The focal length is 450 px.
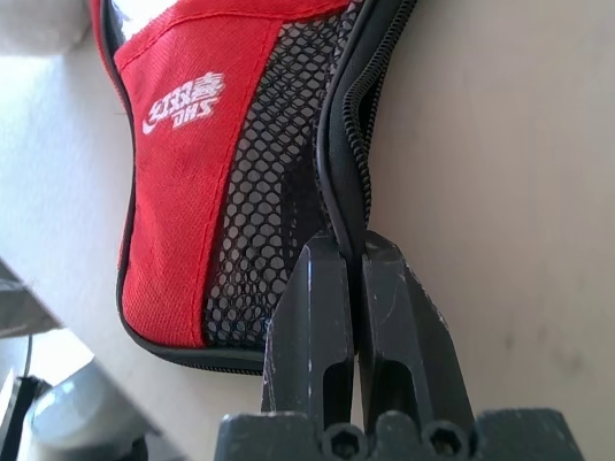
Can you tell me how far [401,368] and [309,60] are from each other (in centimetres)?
10.1

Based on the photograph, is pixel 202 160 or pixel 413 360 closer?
pixel 413 360

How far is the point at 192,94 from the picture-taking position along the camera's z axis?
146mm

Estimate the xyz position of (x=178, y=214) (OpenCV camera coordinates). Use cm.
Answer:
(-4.0, -0.5, 14.0)

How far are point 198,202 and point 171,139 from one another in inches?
1.05

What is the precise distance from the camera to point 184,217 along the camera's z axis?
0.454 feet

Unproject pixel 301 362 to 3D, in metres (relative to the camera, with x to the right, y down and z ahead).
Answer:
(-0.001, 0.023, 0.078)

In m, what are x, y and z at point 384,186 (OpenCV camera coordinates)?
(0.026, -0.015, 0.151)

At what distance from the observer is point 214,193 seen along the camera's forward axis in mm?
135

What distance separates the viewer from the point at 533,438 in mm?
58

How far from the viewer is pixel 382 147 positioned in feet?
0.503

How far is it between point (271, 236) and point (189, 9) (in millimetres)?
87

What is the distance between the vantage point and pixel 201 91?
14.5 centimetres

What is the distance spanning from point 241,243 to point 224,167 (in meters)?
0.024

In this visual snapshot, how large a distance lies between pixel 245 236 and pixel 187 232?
0.020 meters

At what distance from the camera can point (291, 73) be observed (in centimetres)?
14.0

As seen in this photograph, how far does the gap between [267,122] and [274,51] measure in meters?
0.025

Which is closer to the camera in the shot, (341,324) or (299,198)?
(341,324)

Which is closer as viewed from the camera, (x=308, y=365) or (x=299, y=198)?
(x=308, y=365)

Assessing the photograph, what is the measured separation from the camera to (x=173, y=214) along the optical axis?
0.466 feet

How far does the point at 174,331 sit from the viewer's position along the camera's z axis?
137mm
